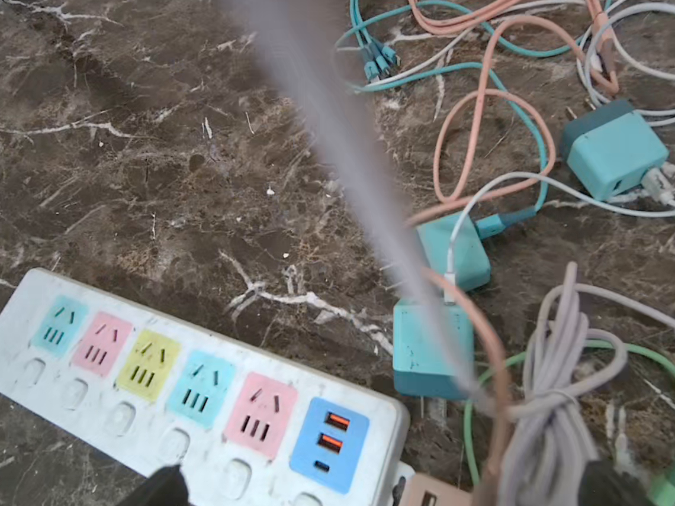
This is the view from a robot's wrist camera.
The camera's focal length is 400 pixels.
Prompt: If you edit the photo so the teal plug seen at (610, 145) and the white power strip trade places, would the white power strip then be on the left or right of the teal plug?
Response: right

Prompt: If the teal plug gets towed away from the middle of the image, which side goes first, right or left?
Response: right

